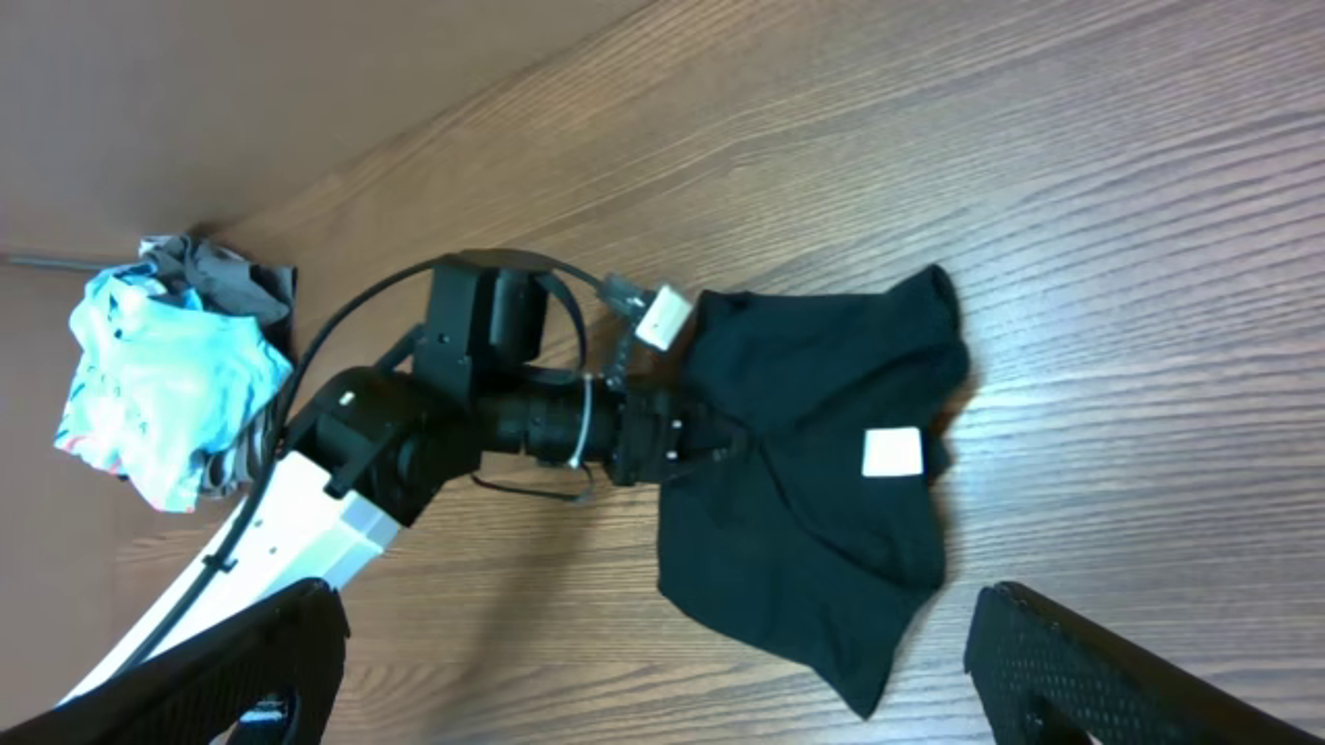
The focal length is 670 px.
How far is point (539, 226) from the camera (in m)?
0.610
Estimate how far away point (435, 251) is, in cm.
67.0
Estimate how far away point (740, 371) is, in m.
0.489
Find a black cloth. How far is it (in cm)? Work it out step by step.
Pixel: (798, 541)
Edges: (787, 656), (830, 296)
Size in pixels = √((830 - 787)² + (656 - 296)²) = 363 px
True size ≈ 24.8 cm
Depth = focal length × true size / size in pixels = 670 × 24.8 / 363 = 45.8 cm
